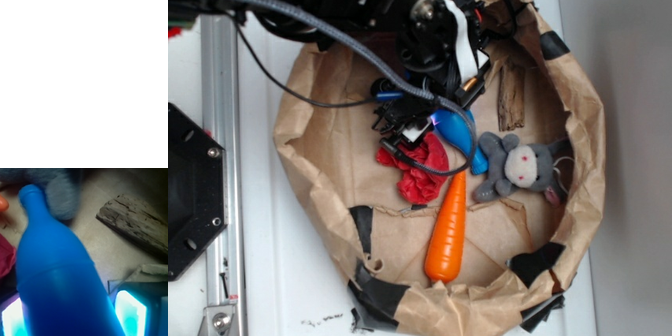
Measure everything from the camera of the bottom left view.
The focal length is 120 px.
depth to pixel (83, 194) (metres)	0.088
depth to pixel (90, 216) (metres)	0.087
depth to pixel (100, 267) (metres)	0.084
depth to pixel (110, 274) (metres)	0.084
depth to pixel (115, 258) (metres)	0.086
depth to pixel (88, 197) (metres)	0.088
